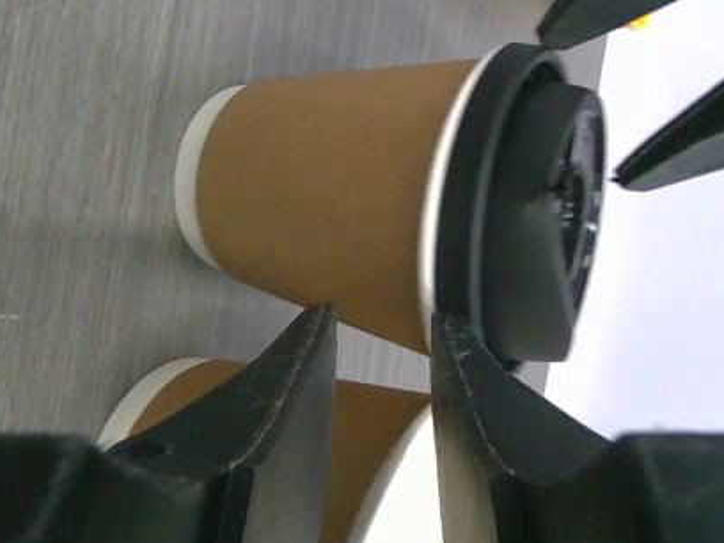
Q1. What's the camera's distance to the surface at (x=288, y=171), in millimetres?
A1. around 176 millimetres

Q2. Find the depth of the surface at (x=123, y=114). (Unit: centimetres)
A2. around 18.5 centimetres

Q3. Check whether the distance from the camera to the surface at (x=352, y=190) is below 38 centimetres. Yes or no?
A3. yes

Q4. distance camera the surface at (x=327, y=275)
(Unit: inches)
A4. around 6.9 inches

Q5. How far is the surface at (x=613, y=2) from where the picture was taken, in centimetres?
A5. around 20.9 centimetres

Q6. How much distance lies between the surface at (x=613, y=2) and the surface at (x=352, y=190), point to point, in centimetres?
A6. around 11.3 centimetres

